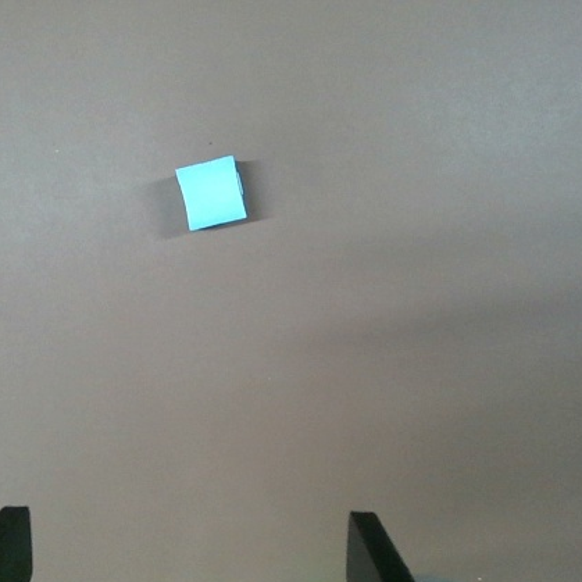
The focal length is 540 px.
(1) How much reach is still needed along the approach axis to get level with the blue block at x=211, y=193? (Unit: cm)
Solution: about 38.5 cm
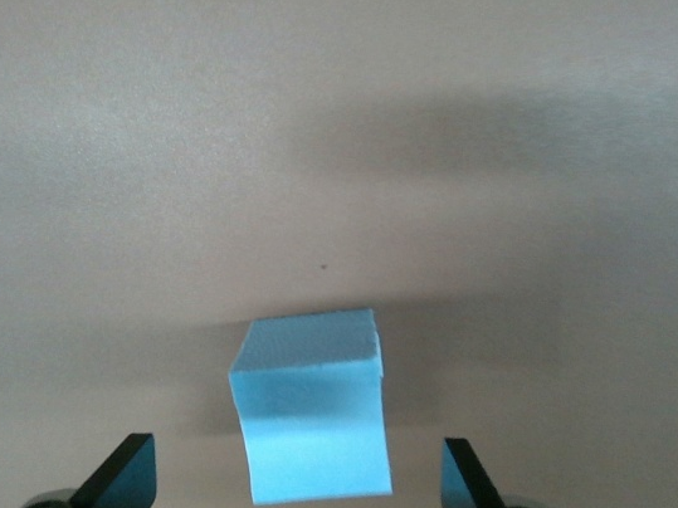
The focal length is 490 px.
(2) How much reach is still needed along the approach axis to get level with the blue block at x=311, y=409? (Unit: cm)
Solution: about 2.3 cm
